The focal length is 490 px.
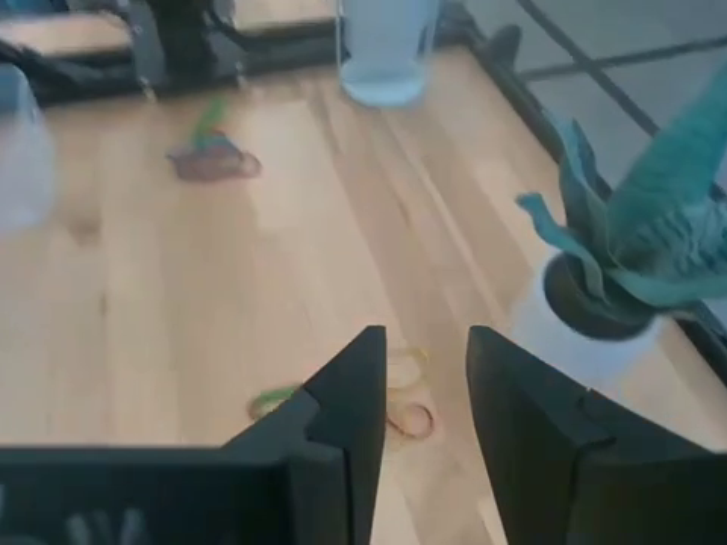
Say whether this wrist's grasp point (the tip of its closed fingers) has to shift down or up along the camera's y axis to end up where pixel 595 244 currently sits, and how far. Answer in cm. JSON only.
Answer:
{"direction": "up", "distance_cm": 3.5}

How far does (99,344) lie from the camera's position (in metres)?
0.405

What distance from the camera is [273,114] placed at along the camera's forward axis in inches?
22.70

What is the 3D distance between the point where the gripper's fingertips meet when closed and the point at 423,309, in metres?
0.331

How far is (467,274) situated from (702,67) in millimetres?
2406

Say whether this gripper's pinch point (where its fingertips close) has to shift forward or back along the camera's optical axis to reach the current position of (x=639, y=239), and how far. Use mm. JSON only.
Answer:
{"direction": "forward", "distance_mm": 200}

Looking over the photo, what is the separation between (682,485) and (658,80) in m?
2.540

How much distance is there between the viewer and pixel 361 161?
1.769 feet

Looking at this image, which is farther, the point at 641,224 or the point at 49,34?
the point at 49,34

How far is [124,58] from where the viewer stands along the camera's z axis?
0.590 m

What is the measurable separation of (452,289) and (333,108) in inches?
11.04

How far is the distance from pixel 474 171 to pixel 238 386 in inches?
13.15

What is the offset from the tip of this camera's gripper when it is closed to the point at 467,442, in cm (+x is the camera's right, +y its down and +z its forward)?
(6.7, 11.2, 26.4)

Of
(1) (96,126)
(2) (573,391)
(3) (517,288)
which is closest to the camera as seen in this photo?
(2) (573,391)

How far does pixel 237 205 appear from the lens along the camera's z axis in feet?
1.626

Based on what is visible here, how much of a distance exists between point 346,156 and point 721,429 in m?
0.428

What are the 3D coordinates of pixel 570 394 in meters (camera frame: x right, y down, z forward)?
(0.031, 0.018, 0.072)

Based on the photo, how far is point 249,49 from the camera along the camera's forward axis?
0.616 metres

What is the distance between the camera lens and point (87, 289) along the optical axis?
433 millimetres

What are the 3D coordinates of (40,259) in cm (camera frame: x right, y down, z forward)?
(-29.4, -1.2, 44.9)

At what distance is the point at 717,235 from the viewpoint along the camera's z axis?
273mm

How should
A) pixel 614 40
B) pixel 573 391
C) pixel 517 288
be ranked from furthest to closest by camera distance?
1. pixel 614 40
2. pixel 517 288
3. pixel 573 391

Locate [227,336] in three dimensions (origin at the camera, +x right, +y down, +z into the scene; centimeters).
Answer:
(-11.3, 5.4, 41.4)

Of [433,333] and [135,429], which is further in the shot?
[433,333]

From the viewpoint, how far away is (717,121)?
0.979 ft

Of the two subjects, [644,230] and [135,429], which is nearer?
[644,230]

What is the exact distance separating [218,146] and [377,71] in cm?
20.9
